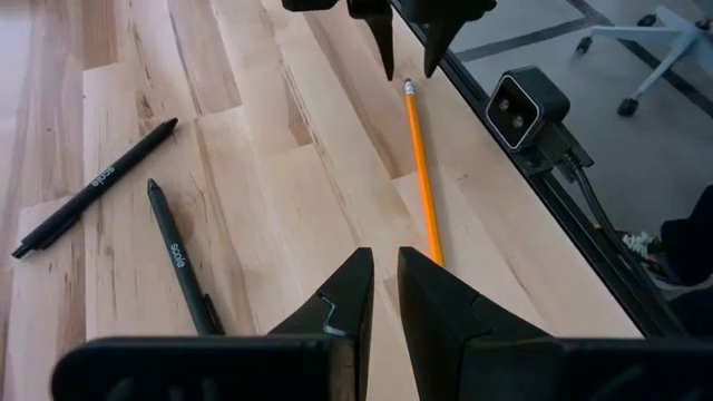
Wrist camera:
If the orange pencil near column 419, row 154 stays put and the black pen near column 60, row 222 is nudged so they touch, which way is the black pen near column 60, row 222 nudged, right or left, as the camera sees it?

right

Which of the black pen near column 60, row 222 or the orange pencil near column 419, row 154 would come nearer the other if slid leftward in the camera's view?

the orange pencil

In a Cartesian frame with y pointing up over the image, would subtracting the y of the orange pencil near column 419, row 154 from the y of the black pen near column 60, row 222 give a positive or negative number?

negative

